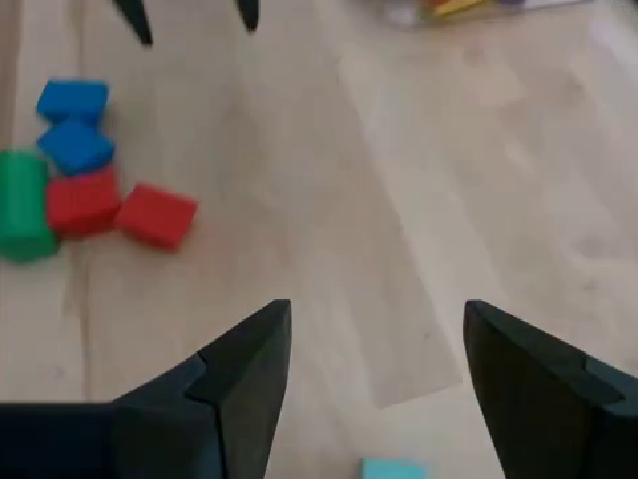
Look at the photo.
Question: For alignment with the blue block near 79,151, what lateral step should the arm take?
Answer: 171 mm left

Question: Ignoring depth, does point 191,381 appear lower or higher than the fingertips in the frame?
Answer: lower

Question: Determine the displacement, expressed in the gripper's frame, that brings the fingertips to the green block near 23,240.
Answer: 180 mm left; 24 mm down; 117 mm forward

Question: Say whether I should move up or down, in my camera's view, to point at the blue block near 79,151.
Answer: up

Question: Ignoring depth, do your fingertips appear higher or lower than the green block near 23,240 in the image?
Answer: lower

